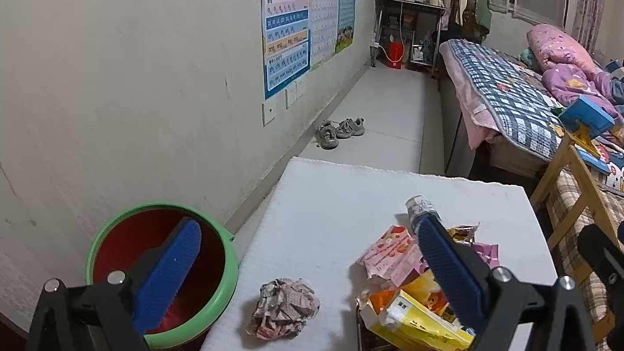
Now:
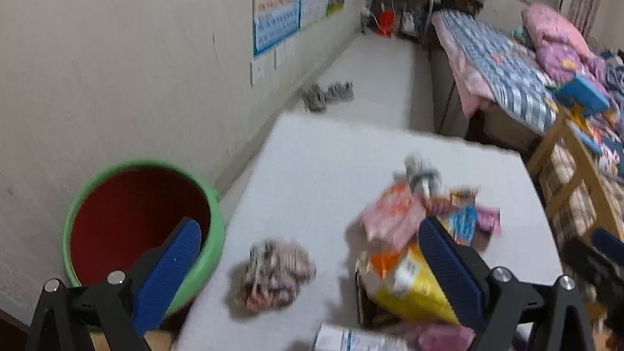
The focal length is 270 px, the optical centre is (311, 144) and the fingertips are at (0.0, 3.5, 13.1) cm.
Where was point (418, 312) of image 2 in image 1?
[410, 344]
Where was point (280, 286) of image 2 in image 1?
[287, 319]
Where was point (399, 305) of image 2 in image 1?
[394, 338]
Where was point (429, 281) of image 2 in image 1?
[419, 316]
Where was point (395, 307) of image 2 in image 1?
[390, 339]
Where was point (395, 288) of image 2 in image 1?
[389, 323]
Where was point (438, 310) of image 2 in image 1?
[428, 340]
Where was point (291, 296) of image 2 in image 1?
[297, 328]
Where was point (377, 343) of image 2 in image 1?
out of view
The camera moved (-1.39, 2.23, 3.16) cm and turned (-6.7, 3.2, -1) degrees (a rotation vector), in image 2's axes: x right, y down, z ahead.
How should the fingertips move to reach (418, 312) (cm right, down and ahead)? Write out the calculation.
Match in image 1: (410, 344)
Lens distortion: too large to triangulate
Depth ≈ 19.5 cm
Right of the camera ≈ 9.8 cm
Down from the camera ≈ 15.2 cm
From the fingertips = (right, down, depth) - fingertips = (9.8, 15.2, 19.5) - (0.0, 3.5, 13.1) = (9.8, 11.7, 6.4) cm
If I closed now, would that point be between the fingertips? no
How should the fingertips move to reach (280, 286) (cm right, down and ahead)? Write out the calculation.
Match in image 1: (287, 319)
Lens distortion: too large to triangulate
Depth ≈ 22.8 cm
Right of the camera ≈ -2.9 cm
Down from the camera ≈ 13.5 cm
From the fingertips = (right, down, depth) - fingertips = (-2.9, 13.5, 22.8) - (0.0, 3.5, 13.1) = (-2.9, 10.0, 9.7) cm
If I closed now, would that point be between the fingertips? no
